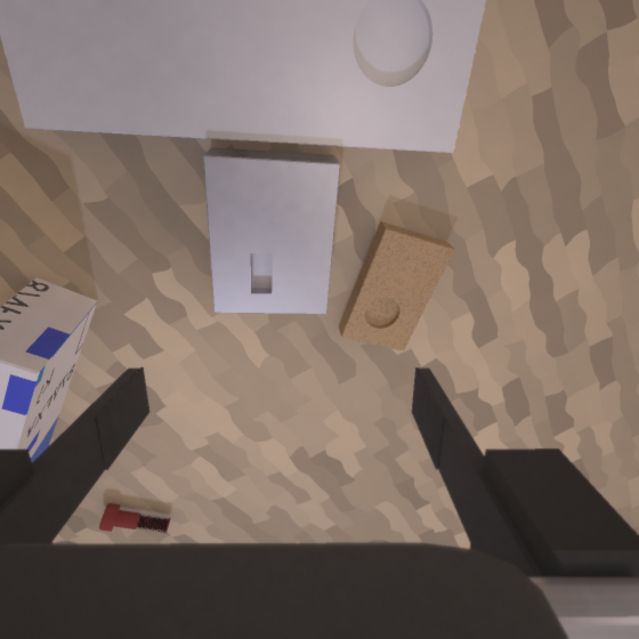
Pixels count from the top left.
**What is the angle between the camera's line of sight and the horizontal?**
59 degrees

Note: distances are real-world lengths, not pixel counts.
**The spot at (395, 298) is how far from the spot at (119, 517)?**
26 centimetres

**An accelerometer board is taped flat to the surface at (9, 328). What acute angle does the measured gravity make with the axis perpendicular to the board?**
90 degrees

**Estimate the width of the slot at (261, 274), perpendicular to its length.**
1 centimetre

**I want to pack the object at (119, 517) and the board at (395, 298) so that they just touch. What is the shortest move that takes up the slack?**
21 centimetres

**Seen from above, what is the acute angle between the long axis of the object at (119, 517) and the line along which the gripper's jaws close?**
22 degrees

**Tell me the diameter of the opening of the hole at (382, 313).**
2 centimetres

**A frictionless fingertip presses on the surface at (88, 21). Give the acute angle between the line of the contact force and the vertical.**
0 degrees

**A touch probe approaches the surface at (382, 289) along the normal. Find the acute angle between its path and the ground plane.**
90 degrees

